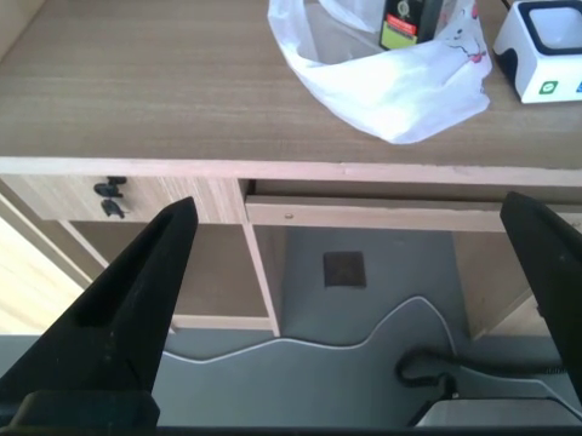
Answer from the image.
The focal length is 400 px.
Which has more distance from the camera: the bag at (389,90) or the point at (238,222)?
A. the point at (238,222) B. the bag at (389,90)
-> A
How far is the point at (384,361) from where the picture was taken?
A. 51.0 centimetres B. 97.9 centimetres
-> B
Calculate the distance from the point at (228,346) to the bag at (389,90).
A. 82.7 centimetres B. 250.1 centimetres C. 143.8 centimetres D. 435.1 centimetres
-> A
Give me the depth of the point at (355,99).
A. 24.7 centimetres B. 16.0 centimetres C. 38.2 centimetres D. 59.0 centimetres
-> C
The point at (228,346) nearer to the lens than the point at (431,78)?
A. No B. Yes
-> A
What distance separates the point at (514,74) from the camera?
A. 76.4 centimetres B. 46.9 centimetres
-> B
